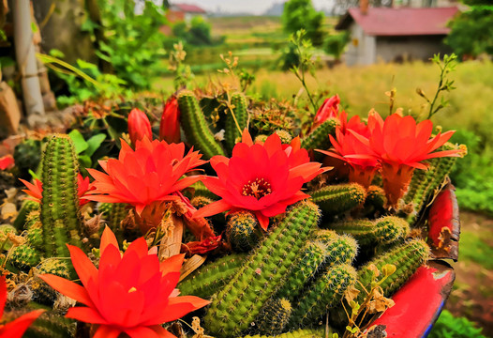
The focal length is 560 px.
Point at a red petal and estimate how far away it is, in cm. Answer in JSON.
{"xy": [67, 288], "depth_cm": 22.1}
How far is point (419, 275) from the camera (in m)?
0.285
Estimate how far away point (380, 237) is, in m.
0.288
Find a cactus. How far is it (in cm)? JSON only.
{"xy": [60, 197], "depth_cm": 27.4}
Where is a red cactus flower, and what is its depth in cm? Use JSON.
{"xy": [260, 177], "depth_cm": 27.9}
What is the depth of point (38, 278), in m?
0.260
